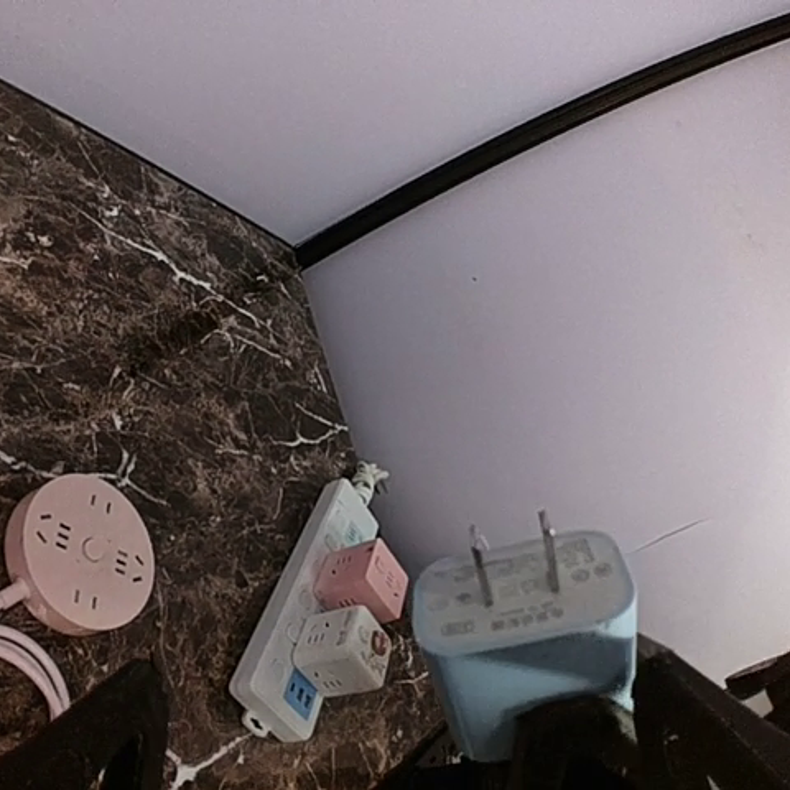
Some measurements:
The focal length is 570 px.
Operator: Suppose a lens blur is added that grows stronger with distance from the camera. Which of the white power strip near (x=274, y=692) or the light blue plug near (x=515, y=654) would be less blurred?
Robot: the light blue plug
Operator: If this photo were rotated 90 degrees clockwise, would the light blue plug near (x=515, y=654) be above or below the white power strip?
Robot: below
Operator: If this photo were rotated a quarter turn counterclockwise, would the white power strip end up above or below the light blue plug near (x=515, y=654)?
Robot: below
